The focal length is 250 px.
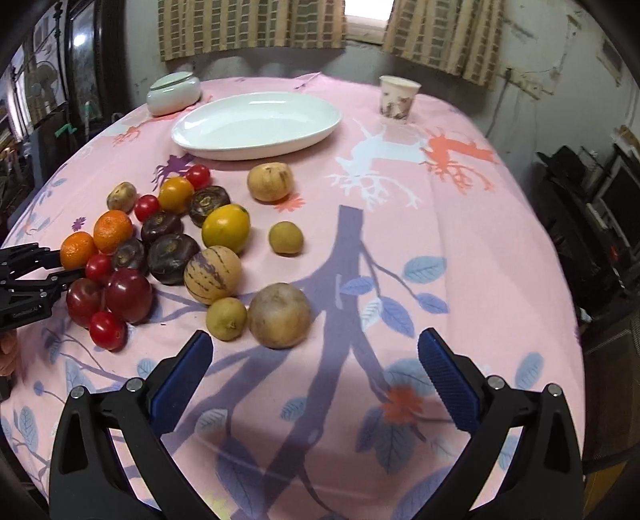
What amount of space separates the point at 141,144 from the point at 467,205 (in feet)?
1.678

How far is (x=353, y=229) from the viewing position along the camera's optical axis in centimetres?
21.5

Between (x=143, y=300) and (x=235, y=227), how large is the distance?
0.087 metres

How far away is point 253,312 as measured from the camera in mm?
140

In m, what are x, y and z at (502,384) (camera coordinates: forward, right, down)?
(0.058, 0.063, 0.042)

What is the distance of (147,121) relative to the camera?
396 millimetres

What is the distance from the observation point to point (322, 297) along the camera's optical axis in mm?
175

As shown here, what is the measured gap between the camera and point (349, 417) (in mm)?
124

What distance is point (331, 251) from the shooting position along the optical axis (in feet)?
0.658

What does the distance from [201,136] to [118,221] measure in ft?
0.682

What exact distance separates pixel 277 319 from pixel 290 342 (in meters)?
0.017

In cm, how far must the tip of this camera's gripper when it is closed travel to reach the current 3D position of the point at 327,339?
3.1

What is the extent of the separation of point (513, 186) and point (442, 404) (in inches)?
13.49

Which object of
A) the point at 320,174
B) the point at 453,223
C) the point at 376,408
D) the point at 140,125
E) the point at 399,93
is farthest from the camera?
the point at 140,125

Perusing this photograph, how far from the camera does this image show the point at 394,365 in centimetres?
14.5

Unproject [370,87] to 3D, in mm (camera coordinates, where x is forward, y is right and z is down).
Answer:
(513, 139, -452)

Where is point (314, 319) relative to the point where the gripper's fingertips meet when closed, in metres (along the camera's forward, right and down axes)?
(0.035, -0.003, 0.003)

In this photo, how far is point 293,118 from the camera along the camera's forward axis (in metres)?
0.355

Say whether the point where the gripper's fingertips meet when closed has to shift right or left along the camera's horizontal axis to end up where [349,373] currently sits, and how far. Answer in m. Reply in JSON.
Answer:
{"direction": "right", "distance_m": 0.019}

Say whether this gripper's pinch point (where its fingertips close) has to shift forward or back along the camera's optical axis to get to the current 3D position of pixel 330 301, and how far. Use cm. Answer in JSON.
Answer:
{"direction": "forward", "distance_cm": 4.4}

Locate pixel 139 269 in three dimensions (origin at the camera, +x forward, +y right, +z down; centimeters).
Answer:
(16.3, -14.6, 0.7)

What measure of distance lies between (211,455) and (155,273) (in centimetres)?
13.4

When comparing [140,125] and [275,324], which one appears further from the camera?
[140,125]

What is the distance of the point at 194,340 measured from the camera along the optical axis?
0.091m

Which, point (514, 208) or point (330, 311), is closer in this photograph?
point (330, 311)

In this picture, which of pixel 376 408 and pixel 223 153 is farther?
pixel 223 153

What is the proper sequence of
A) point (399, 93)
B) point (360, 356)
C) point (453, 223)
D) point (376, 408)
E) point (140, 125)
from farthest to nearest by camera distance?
point (140, 125), point (399, 93), point (453, 223), point (360, 356), point (376, 408)
